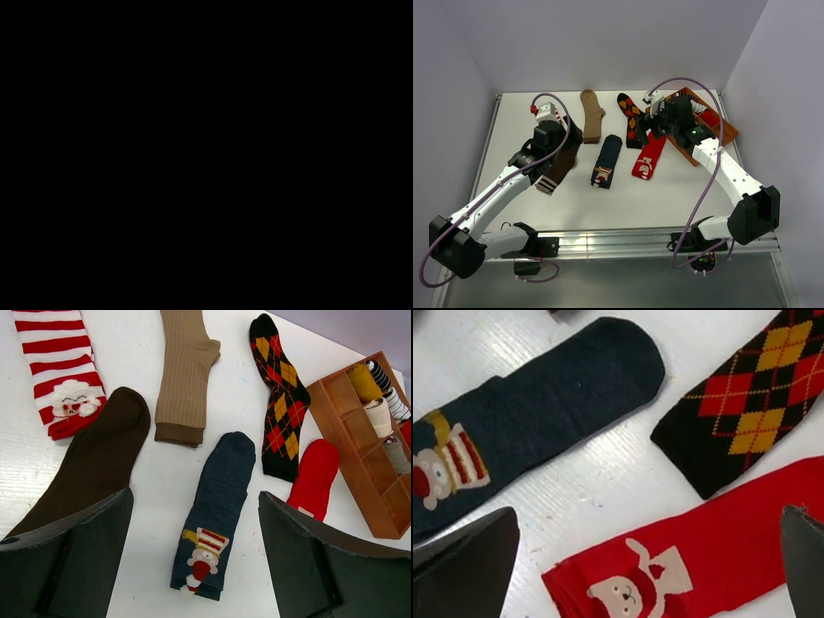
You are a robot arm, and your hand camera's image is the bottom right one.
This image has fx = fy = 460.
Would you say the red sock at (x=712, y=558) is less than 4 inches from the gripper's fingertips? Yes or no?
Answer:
no
